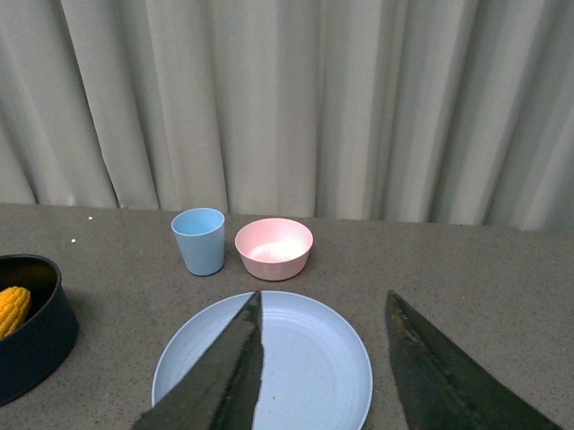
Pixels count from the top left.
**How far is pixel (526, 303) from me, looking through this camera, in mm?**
489 millimetres.

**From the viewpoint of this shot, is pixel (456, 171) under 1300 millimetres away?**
Yes.

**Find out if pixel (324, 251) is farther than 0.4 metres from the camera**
Yes.

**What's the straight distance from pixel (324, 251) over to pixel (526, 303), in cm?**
29.6 centimetres.

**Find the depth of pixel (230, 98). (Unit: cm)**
60.2 centimetres.

